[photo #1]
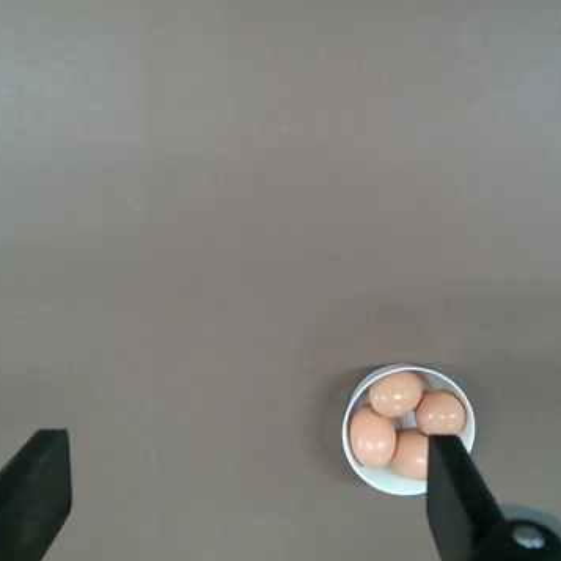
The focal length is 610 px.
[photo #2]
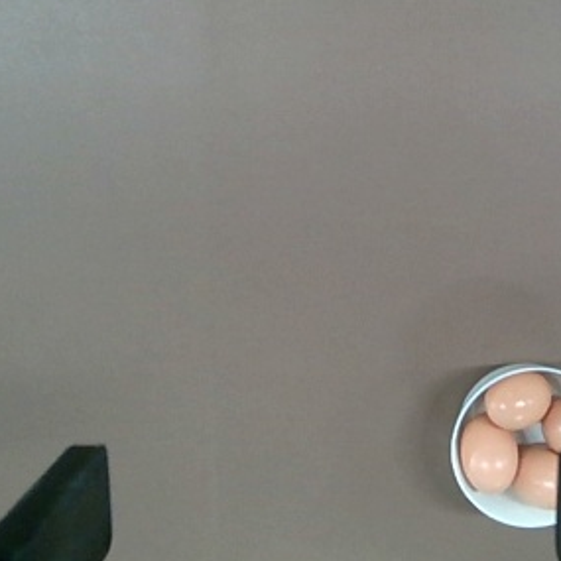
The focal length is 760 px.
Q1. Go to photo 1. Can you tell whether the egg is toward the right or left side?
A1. right

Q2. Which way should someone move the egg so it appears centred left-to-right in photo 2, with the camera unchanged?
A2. left

